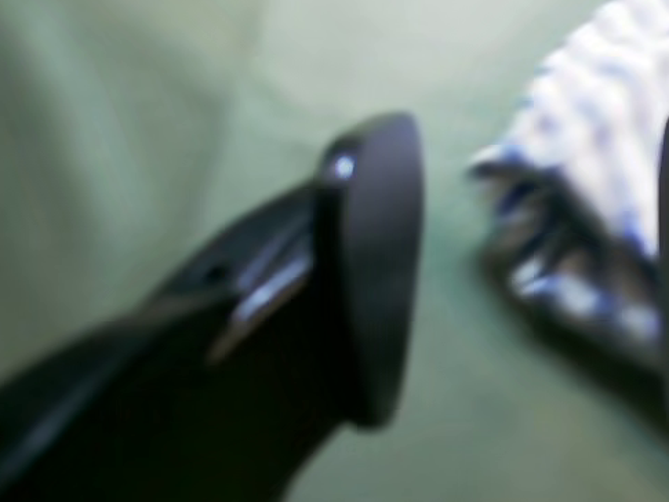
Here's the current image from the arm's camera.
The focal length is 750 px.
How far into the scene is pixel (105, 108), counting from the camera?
Roughly 0.319 metres.
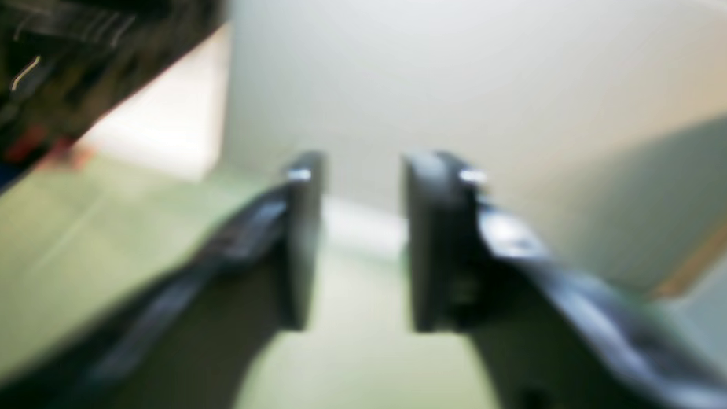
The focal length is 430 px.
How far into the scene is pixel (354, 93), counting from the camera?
Roughly 0.567 metres.
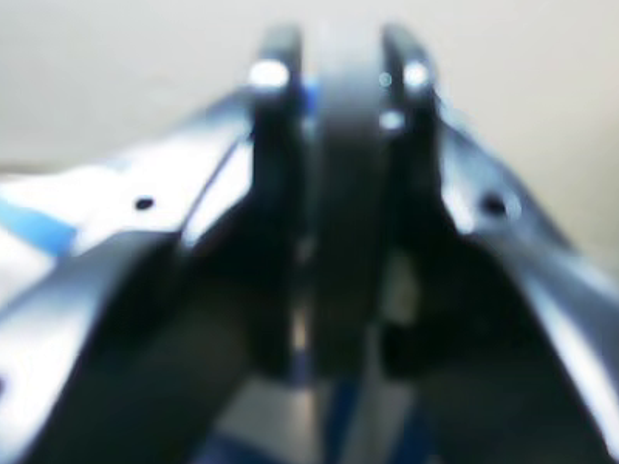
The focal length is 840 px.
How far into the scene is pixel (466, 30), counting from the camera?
Roughly 0.513 metres.
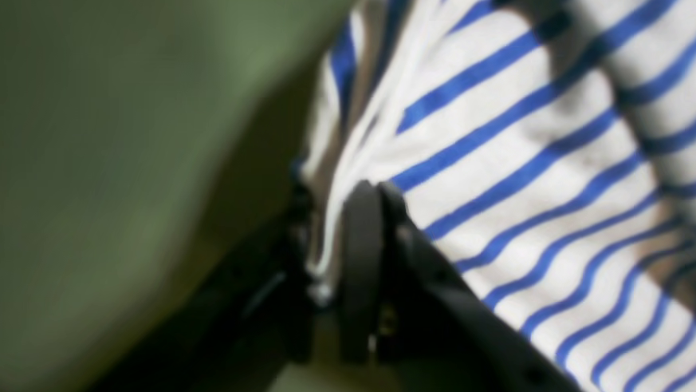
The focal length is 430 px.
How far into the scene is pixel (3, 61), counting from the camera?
Roughly 0.119 metres.
